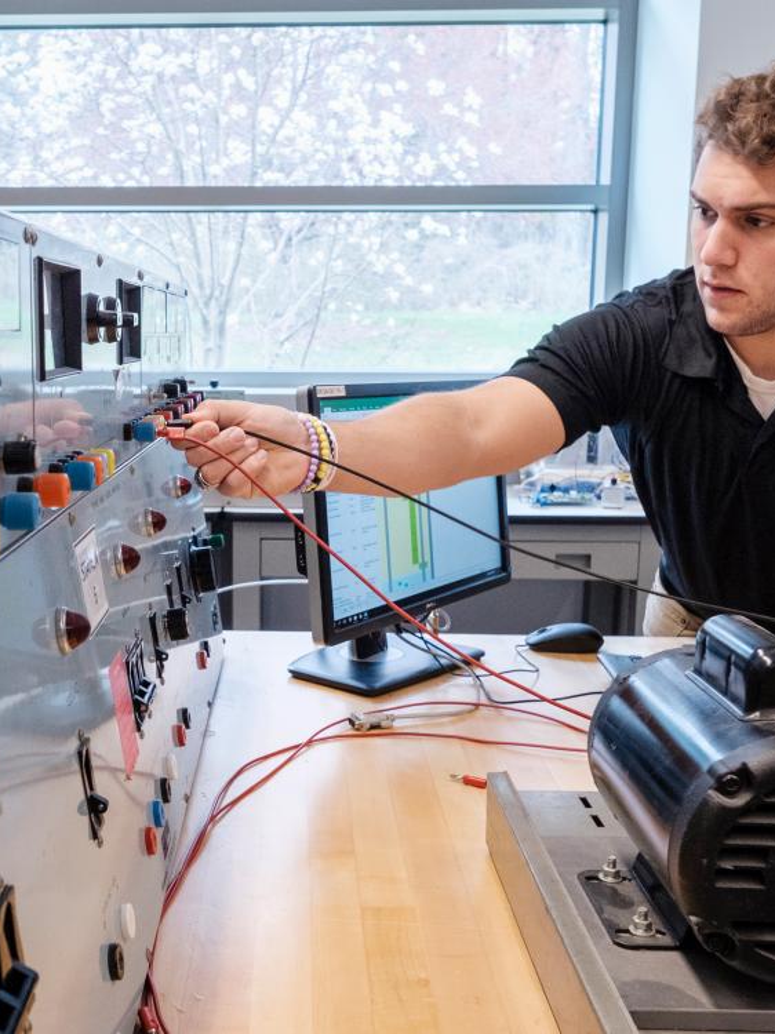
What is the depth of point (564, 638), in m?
1.73
